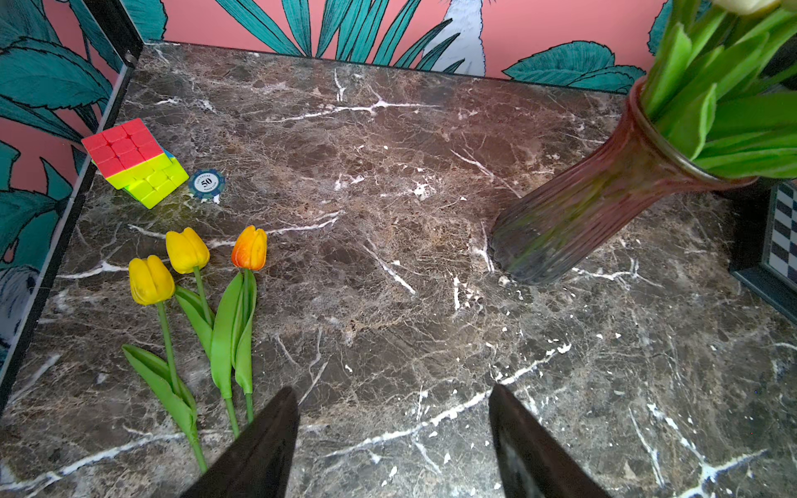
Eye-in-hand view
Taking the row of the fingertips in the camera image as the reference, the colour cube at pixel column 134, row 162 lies above it.
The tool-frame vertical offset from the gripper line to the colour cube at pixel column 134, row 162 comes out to 2.8 cm up.
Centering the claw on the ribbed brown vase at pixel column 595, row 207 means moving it 18.3 cm right and 0.0 cm up.
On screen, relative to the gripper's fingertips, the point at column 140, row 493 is lower.
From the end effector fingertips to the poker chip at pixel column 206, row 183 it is 35.6 cm.
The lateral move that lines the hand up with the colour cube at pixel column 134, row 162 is 26.0 cm left.
